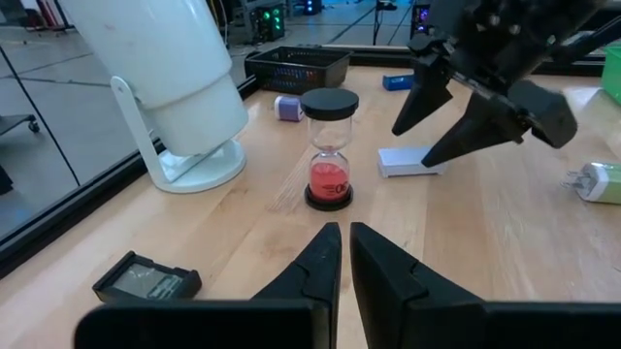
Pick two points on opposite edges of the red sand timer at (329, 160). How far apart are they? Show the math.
Real size: about 10.5 cm
Edge pixels: (329, 88), (329, 210)
Size in the image = 210 - 88 = 122 px
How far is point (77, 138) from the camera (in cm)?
218.8
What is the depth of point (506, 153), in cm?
34.5
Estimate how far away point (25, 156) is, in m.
2.126
